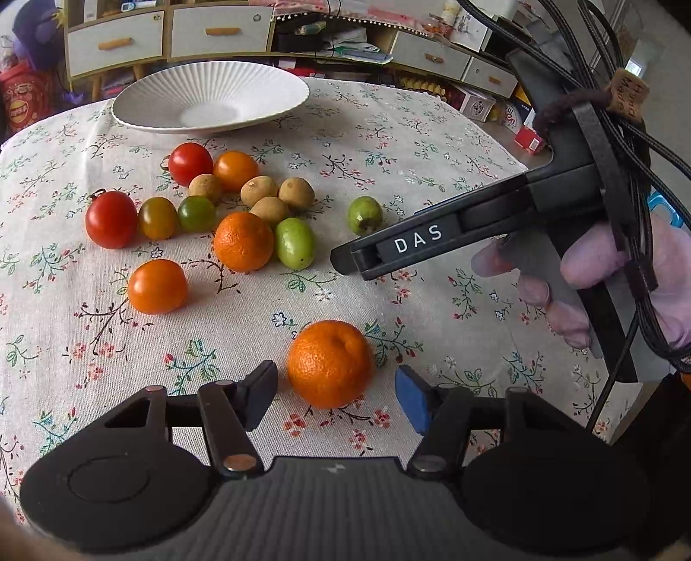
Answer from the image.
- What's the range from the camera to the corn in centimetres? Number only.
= Not visible.
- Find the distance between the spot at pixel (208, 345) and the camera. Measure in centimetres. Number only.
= 16.0
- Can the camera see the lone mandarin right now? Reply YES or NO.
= YES.
